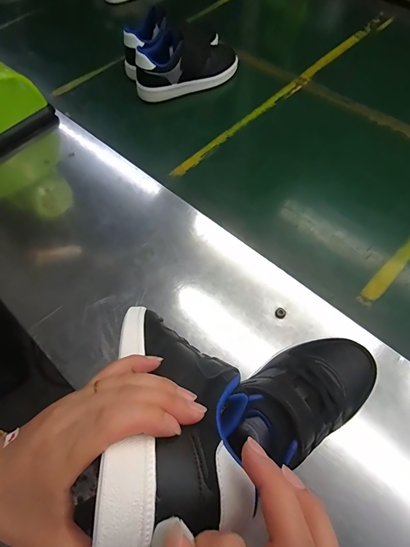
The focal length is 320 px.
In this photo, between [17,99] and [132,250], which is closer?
[132,250]

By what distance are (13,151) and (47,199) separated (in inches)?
5.49

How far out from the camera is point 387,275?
1.374ft

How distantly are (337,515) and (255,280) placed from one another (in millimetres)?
239

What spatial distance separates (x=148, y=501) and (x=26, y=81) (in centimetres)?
60.8

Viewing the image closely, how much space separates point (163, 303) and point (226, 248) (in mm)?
109

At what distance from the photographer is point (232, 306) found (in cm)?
38.1

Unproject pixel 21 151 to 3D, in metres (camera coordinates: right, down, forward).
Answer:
(-0.312, -0.208, 0.545)

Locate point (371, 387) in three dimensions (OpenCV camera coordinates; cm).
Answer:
(15.7, 10.8, 30.2)

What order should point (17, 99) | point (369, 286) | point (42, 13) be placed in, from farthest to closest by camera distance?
1. point (42, 13)
2. point (17, 99)
3. point (369, 286)

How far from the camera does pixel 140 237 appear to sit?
17.13 inches

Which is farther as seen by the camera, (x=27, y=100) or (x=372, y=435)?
(x=27, y=100)

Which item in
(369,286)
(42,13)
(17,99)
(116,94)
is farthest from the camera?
(42,13)

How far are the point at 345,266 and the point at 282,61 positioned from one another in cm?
90.6

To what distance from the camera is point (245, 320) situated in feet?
1.219

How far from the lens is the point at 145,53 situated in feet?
1.883

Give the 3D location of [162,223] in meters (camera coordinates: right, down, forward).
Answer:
(-0.058, -0.070, 0.442)

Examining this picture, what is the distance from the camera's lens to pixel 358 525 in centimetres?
27.4

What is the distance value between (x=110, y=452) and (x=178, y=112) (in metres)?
0.621

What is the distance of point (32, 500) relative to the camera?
0.168 metres

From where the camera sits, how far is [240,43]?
1.004m

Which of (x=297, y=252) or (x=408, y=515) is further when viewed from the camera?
(x=297, y=252)

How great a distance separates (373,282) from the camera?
1.363 ft
